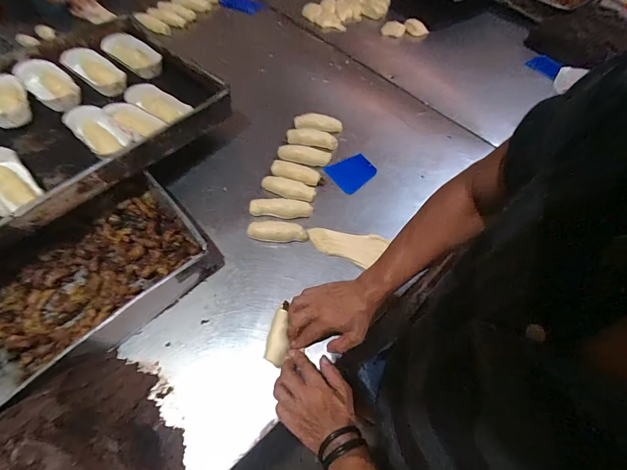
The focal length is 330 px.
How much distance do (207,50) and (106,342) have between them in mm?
860

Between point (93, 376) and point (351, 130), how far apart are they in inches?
24.84

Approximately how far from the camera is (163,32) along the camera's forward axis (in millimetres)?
909

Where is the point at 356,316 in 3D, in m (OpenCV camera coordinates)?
(0.059, 0.112, 0.447)

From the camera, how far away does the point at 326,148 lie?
0.684 metres

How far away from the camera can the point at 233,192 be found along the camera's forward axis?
0.638 m

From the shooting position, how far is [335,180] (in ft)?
2.110

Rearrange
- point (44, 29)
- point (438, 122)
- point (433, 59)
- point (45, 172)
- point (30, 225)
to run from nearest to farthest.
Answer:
point (30, 225)
point (45, 172)
point (438, 122)
point (44, 29)
point (433, 59)

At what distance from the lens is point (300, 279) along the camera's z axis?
1.792ft

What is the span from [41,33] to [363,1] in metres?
0.902

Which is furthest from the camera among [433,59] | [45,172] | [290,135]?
[433,59]

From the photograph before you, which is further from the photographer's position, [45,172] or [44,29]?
[44,29]

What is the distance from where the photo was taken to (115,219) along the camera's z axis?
0.576 m

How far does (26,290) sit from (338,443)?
512 mm

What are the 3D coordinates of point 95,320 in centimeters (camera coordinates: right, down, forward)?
(-31.4, 12.3, 47.1)

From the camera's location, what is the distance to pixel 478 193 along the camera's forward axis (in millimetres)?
395

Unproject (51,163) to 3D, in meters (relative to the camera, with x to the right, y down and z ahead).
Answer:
(-0.434, -0.118, 0.545)

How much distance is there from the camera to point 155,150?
56.5 centimetres

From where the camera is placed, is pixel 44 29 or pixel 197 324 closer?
pixel 197 324

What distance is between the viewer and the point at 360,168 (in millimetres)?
663

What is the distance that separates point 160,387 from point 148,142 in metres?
0.385

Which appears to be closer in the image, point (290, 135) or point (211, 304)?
point (211, 304)

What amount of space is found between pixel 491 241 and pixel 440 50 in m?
0.878
